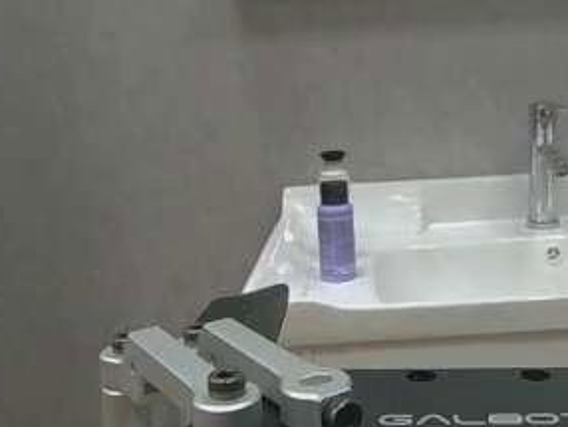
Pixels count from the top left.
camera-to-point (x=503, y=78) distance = 72.4 centimeters
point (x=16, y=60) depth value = 76.1 centimeters
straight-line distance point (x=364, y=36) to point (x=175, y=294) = 30.8 centimeters
